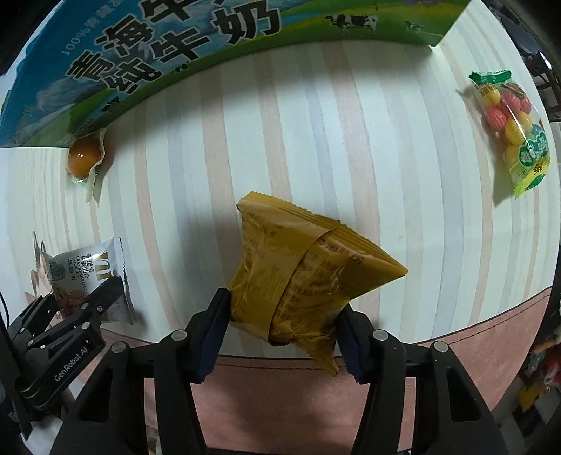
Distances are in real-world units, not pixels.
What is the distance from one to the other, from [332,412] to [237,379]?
8.3 cm

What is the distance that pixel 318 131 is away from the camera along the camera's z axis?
0.351 ft

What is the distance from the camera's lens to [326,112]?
104mm

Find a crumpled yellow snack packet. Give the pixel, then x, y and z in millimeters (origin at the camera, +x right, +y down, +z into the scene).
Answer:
(298,273), at (7, 14, 85)

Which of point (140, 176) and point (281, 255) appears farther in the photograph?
point (140, 176)

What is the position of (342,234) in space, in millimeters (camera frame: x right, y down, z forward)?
(26, -1, 88)

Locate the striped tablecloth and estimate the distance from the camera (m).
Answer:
(316, 140), 0.108 m

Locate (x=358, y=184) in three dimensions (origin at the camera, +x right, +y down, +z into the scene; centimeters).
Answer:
(4.2, -2.8, 10.9)

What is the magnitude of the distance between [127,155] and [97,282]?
4.67 inches

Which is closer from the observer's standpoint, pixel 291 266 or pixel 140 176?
pixel 291 266

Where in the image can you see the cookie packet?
(88,266)

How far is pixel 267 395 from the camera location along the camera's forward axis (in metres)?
0.14

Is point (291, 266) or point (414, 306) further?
point (414, 306)

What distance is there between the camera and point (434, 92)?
0.09m

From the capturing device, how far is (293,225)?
91mm

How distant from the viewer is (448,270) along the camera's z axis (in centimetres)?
10.9

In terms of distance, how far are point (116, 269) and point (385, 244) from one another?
20.2 centimetres

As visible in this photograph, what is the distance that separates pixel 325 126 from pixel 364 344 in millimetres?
108

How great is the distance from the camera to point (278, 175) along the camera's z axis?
0.376 ft

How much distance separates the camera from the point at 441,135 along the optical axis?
0.311 ft
